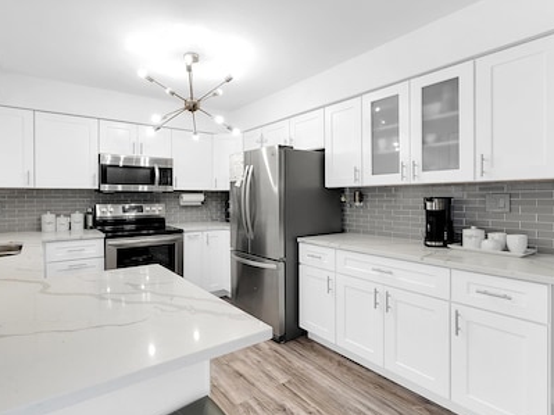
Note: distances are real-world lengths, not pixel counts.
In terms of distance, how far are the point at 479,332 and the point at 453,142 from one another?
1203mm

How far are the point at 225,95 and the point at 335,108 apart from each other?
4.37 ft

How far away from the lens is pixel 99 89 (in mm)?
3298

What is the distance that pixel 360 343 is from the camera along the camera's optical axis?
8.34 ft

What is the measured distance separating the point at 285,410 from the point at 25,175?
3051 mm

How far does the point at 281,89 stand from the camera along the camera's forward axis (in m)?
3.54

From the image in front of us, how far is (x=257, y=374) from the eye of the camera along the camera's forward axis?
2.46 metres

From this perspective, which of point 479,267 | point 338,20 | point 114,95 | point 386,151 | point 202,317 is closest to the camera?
point 202,317

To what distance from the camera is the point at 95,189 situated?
3459 mm

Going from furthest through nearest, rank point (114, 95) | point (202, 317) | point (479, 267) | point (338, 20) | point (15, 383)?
point (114, 95) → point (338, 20) → point (479, 267) → point (202, 317) → point (15, 383)

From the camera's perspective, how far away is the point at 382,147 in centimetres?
273

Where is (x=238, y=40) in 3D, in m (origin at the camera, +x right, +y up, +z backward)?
(-0.31, 1.27, -2.41)

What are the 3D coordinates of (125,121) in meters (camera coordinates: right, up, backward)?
(-1.73, 0.98, -3.49)

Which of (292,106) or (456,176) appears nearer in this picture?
(456,176)

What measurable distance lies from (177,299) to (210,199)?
3.55 meters

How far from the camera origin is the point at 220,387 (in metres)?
2.26

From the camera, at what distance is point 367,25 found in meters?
2.32

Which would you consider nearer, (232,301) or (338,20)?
(338,20)

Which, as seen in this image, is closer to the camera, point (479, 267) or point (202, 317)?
point (202, 317)

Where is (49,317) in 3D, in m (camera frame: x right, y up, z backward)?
(-0.71, -0.34, -0.96)

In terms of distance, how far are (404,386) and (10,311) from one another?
2345 millimetres

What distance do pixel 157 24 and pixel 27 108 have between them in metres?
1.81

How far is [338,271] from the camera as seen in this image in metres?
2.69
